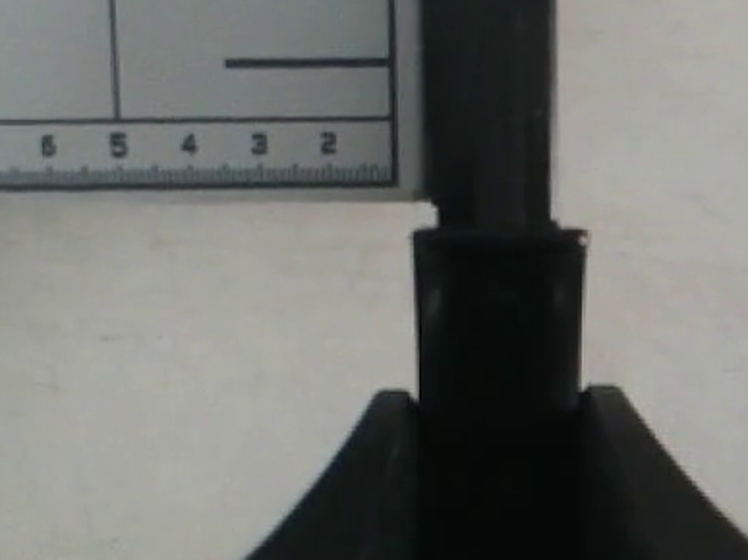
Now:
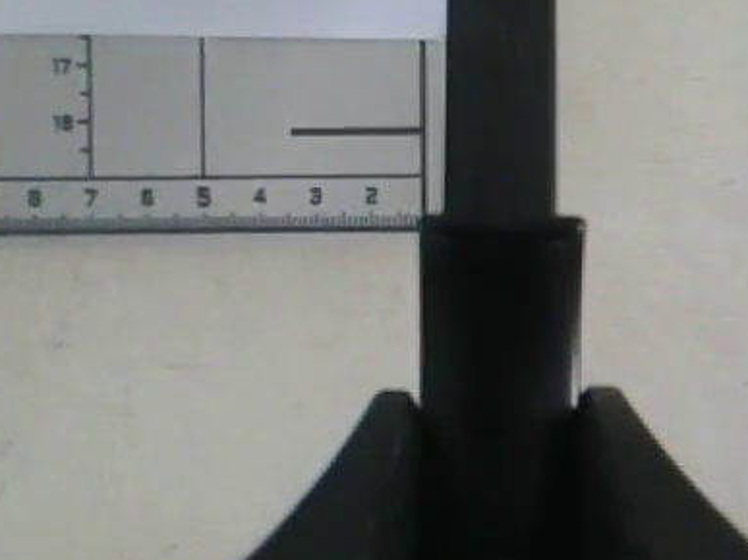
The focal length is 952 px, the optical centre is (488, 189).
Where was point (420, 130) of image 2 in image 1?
[387, 62]
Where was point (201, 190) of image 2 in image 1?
[116, 136]
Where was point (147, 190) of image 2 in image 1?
[48, 137]
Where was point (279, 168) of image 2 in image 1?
[212, 110]
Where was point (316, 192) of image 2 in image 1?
[259, 139]
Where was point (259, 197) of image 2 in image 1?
[189, 146]
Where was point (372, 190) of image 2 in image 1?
[328, 136]
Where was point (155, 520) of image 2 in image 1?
[93, 511]
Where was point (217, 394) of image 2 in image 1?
[159, 369]
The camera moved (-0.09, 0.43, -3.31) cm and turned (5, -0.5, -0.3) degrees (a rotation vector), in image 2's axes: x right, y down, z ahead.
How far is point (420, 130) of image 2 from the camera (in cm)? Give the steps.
In image 1: (387, 62)
Lens distortion: small
Without the rotation = (387, 62) rotated by (-5, 0.5, 0.3) degrees = (397, 145)
Shift in x = 397 − 420 = -23 px
Pixels from centre = 397 − 488 = -91 px
Depth = (focal length × move right − pixels from centre × move ahead) ÷ shift = (952 × (-0.09) − (-91) × (-3.31)) ÷ (-23) = (-85.68 − 301.21) ÷ (-23) = -386.89 ÷ (-23) = 16.8 cm
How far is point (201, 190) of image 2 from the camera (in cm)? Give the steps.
In image 1: (116, 136)
Lens distortion: small
Without the rotation = (116, 136) rotated by (-5, 0.5, 0.3) degrees = (126, 217)
Shift in x = 126 − 201 = -75 px
Pixels from centre = 126 − 488 = -362 px
Depth = (focal length × move right − pixels from centre × move ahead) ÷ shift = (952 × (-0.09) − (-362) × (-3.31)) ÷ (-75) = (-85.68 − 1198.22) ÷ (-75) = -1283.9 ÷ (-75) = 17.1 cm
